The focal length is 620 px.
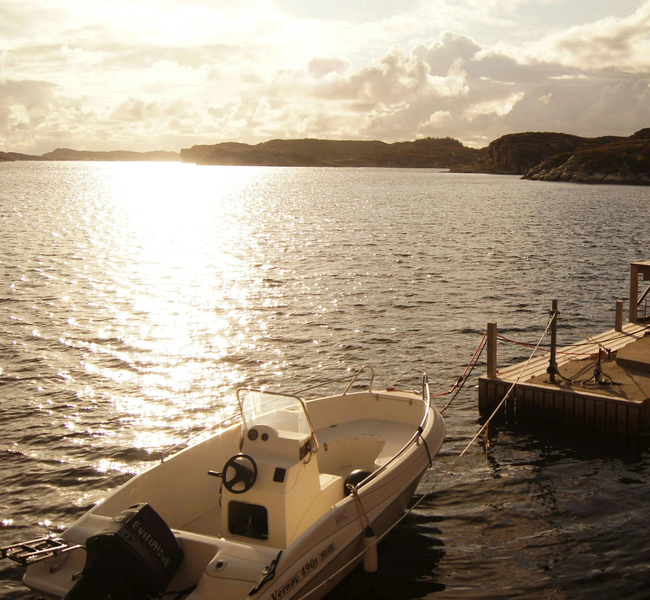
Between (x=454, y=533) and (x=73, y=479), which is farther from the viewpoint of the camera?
(x=73, y=479)

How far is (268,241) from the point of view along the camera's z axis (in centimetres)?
4984

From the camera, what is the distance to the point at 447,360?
1956cm

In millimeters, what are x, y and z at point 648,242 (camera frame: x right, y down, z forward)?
(24463, -4362, 46562)

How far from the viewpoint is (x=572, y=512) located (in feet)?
36.9

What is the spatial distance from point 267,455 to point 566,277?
27711 mm

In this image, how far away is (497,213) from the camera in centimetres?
7131

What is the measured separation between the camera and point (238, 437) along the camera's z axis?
414 inches

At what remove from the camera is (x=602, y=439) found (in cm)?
1361

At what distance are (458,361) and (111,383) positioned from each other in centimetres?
1057

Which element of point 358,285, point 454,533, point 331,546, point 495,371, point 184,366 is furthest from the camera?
point 358,285

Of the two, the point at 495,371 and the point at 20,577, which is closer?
the point at 20,577

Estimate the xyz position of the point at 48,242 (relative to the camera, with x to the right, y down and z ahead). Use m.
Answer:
(-20.69, -4.30, 46.16)

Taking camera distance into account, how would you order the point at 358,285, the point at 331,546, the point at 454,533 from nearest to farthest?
the point at 331,546
the point at 454,533
the point at 358,285

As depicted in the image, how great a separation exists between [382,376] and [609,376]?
6285 millimetres

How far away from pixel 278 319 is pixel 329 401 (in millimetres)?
12683

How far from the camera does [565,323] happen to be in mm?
23797

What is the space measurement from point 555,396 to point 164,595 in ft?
32.6

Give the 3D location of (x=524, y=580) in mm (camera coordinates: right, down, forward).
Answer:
(3076, 4324, 9500)

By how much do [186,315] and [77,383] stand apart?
839cm

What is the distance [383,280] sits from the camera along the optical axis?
3209 cm

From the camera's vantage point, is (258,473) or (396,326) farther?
(396,326)

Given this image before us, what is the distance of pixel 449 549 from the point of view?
10.3 meters
